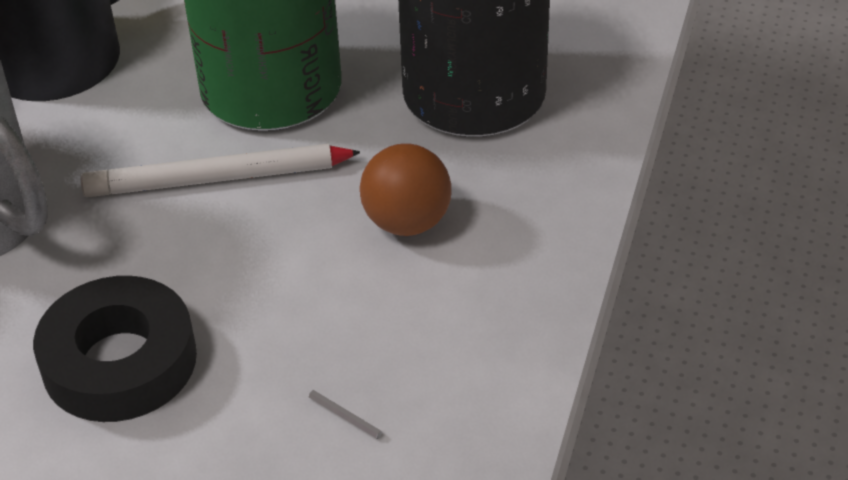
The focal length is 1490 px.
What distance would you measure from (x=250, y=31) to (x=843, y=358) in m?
0.932

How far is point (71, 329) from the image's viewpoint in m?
0.641

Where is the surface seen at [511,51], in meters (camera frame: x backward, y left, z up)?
(-0.711, -0.042, 0.090)

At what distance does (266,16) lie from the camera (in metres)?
0.702

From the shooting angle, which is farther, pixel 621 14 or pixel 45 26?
pixel 621 14

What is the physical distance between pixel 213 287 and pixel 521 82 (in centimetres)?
18.1

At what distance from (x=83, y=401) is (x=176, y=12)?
0.935 ft

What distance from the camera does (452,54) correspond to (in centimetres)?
70.9

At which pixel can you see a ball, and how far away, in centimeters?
(405, 189), 67.2 centimeters

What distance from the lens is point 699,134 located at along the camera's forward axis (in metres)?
1.704

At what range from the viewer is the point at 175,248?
2.297 ft

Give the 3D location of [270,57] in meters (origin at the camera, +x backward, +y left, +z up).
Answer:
(-0.719, 0.074, 0.088)

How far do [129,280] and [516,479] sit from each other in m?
0.194

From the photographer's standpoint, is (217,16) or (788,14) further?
(788,14)

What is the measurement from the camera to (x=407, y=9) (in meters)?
0.711

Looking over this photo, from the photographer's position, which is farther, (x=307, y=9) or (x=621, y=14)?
(x=621, y=14)

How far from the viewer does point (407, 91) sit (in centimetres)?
75.2

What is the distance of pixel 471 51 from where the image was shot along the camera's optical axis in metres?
0.706
